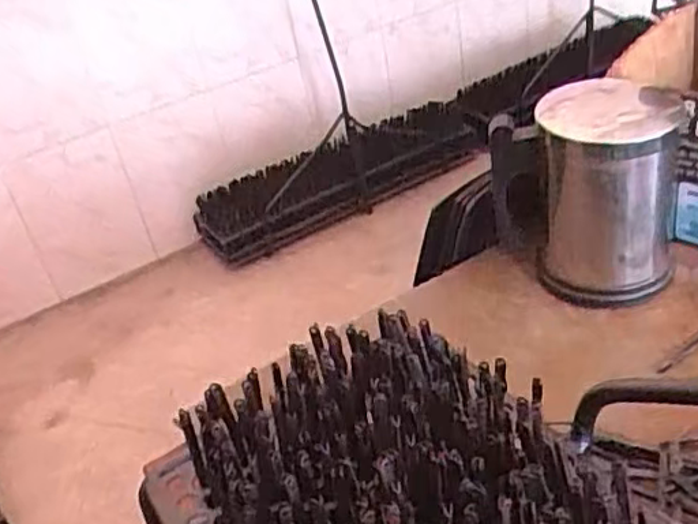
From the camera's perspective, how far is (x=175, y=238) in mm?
1613

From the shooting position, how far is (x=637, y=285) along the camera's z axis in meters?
0.473

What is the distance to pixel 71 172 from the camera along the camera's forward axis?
1.465 m

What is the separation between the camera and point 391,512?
0.238m

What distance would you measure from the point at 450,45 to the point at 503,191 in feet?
3.591

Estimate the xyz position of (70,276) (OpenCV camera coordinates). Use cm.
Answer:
(-52.4, 2.7, 150.6)

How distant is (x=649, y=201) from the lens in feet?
1.394

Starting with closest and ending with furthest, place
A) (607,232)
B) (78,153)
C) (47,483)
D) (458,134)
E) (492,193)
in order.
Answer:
(607,232), (492,193), (47,483), (78,153), (458,134)

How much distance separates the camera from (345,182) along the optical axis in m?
1.543

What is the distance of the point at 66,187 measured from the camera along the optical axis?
1464 millimetres

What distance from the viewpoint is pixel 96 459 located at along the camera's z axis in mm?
1242

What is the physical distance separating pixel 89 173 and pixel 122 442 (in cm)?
51.6

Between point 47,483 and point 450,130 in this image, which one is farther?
point 450,130

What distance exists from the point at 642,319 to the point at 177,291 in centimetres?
125.0

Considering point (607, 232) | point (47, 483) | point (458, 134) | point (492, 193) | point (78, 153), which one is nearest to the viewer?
point (607, 232)

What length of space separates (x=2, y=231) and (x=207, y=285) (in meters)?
0.391

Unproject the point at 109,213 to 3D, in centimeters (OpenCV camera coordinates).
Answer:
(-45.9, -9.3, 153.4)

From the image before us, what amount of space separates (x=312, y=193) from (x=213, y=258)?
0.830 feet

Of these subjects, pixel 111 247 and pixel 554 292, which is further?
pixel 111 247

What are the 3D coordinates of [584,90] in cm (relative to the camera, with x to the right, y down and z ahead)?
(14.3, -10.4, 47.4)

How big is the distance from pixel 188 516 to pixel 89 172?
1.291 metres

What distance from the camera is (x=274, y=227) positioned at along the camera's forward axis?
5.240 feet

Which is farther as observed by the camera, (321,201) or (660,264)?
(321,201)
